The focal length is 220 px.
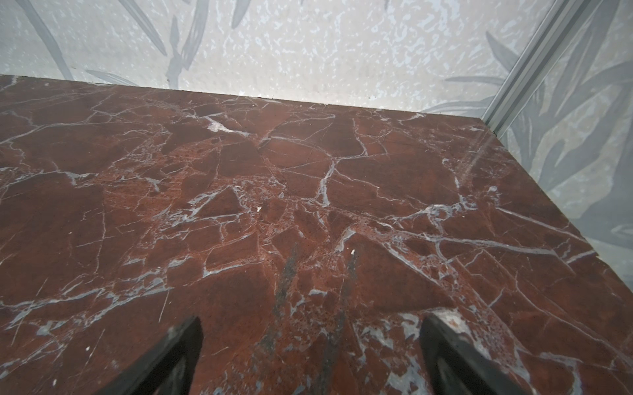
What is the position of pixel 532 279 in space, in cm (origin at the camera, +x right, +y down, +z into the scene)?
(20.1, 6.7, 20.0)

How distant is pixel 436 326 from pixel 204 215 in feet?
0.684

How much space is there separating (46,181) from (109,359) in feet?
0.707

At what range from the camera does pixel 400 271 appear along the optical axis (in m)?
0.197

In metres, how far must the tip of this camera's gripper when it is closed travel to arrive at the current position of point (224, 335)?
0.094

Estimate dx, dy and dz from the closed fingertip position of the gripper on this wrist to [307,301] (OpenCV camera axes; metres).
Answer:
(0.000, 0.025, 0.081)

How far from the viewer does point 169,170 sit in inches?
10.34

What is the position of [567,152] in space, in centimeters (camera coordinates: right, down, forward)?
(35.5, -6.0, 30.5)

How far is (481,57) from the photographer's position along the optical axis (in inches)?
14.42

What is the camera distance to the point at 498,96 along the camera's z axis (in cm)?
39.4

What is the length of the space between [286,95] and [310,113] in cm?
8.9

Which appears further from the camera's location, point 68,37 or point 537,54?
point 68,37

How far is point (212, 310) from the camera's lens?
16.7 cm

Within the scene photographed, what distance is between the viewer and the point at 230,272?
0.187 metres

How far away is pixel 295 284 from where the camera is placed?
0.184 meters

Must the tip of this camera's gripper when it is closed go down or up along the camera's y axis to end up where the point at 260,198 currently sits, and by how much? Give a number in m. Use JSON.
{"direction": "up", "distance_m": 0.050}

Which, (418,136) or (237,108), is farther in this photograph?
(237,108)

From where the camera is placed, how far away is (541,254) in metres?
0.218

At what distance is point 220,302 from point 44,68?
0.590m

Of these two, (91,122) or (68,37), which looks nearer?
(91,122)

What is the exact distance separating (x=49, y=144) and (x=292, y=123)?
0.312 meters

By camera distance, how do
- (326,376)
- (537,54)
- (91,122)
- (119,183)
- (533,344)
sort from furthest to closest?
(537,54)
(91,122)
(119,183)
(533,344)
(326,376)

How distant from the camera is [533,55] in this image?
345mm

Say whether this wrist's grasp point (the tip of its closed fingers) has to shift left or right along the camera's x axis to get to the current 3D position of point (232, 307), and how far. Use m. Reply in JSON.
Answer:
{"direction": "left", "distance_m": 0.056}

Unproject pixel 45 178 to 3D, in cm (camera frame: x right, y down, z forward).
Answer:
(-28.7, -2.1, 24.3)

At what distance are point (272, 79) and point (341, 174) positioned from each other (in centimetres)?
24.9

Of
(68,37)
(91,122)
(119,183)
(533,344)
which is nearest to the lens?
(533,344)
